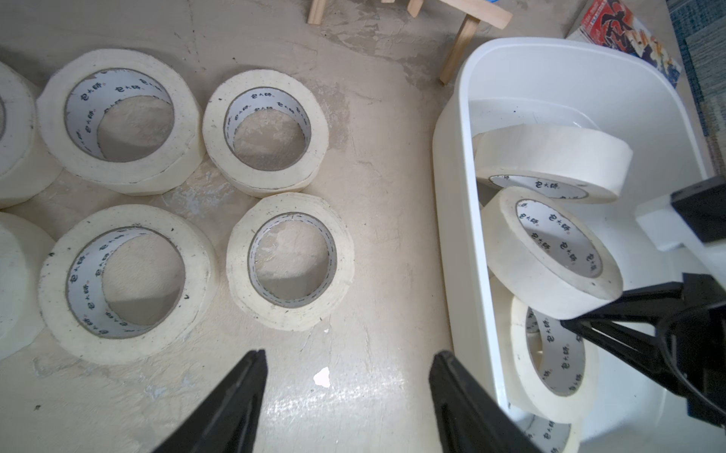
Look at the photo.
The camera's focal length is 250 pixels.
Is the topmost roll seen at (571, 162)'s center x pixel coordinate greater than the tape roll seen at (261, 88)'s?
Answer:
yes
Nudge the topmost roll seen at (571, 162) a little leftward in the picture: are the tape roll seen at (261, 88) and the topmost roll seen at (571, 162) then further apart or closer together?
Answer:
closer together
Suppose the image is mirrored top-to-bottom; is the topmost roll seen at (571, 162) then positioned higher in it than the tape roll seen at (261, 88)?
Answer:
yes
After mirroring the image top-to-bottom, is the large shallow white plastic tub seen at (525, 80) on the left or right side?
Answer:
right
